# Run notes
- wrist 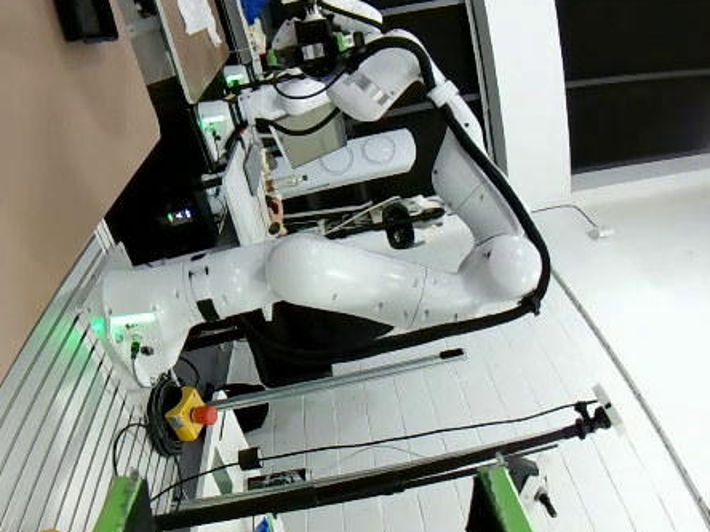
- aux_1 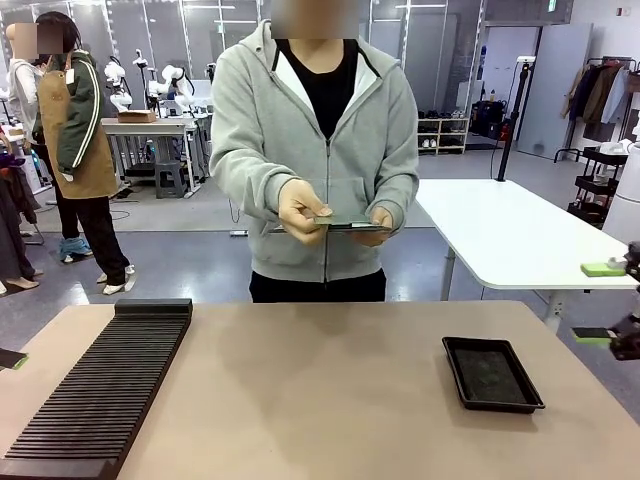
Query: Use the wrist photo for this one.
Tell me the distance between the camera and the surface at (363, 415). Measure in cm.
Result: 323
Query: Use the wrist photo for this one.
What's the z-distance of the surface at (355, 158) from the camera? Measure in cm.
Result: 361
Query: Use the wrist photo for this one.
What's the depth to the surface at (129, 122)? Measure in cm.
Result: 82
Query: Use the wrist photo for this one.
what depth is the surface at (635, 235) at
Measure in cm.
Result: 424
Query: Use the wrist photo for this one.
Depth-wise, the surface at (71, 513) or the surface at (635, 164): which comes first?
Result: surface at (71, 513)
